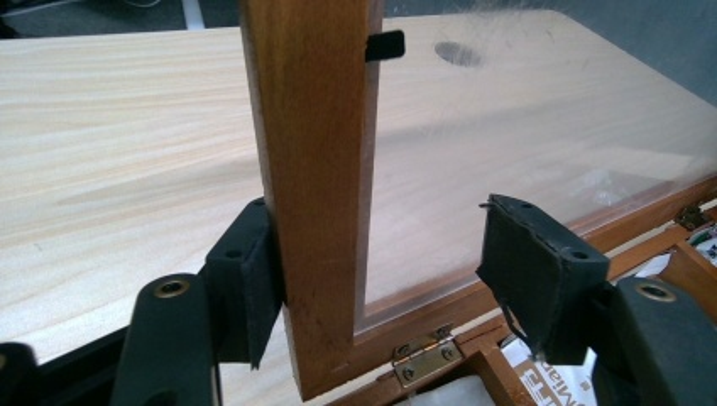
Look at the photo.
Pixel (176, 361) is it farther from camera than pixel (569, 376)? Reply YES or NO. Answer: NO.
Pixel (93, 200) is it farther from camera than the brass hinge near (428, 359)? Reply YES or NO. Answer: YES.
Pixel (426, 335) is it farther from camera than pixel (300, 127)? Reply YES or NO. Answer: YES.
Pixel (482, 308) is it farther from camera than pixel (339, 296)? Reply YES or NO. Answer: YES.
Quick check: how far is the brass hinge near (428, 359) from pixel (300, 127)? Answer in centimeters. Answer: Roughly 9.5 centimeters.
What is the distance between pixel (482, 308) and pixel (339, 296), measured point to point? Answer in centimeters. Answer: Roughly 7.2 centimeters.
